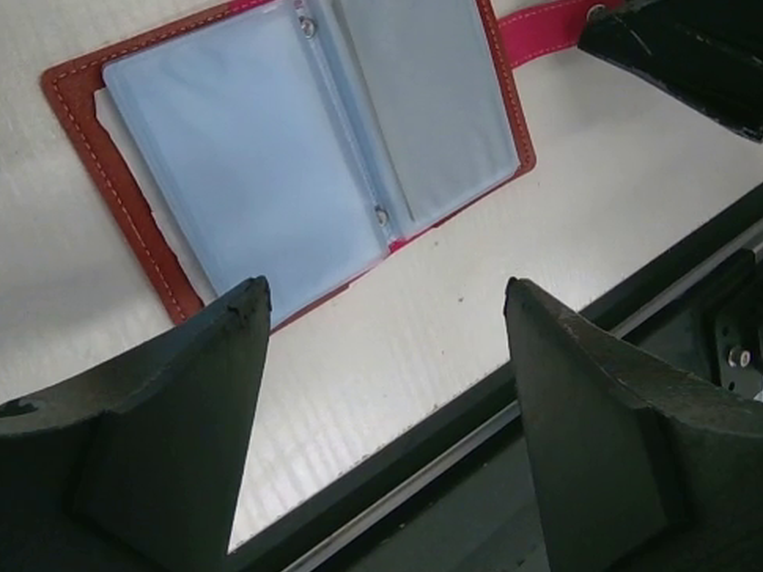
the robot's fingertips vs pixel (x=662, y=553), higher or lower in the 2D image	higher
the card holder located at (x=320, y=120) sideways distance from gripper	2.2 centimetres left
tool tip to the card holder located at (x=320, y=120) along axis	7.4 centimetres
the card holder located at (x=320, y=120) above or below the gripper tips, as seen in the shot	above
